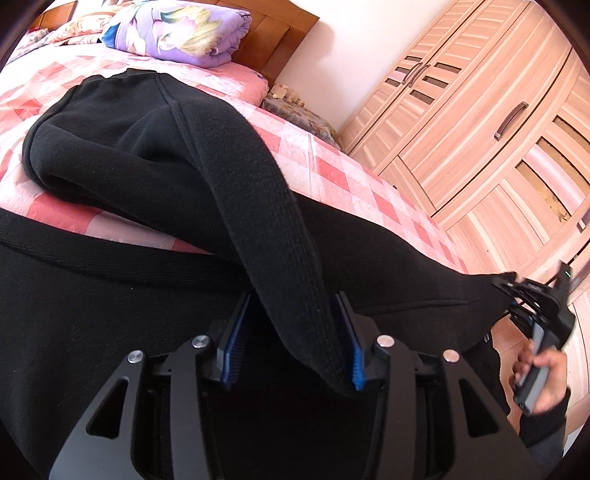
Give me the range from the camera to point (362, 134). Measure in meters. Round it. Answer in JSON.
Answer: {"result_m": 1.2}
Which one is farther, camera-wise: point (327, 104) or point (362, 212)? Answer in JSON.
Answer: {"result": "point (327, 104)"}
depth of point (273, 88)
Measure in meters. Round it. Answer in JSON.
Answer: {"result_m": 1.3}
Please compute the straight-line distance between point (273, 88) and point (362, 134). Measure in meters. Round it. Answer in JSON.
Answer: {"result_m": 0.7}
